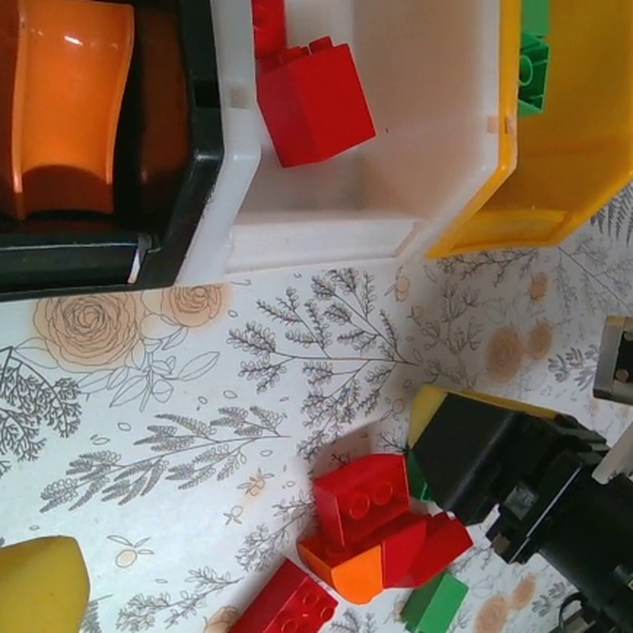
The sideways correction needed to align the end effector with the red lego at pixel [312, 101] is 1.9 cm to the left.
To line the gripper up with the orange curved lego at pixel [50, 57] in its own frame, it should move 8.7 cm to the left and 7.7 cm up.
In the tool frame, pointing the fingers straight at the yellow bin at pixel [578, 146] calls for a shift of 12.2 cm to the right and 3.7 cm up.
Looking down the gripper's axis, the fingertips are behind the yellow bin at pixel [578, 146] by 26.5 cm.
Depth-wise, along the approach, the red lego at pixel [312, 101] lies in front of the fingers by 17.4 cm.
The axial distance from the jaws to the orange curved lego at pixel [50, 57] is 10.6 cm.
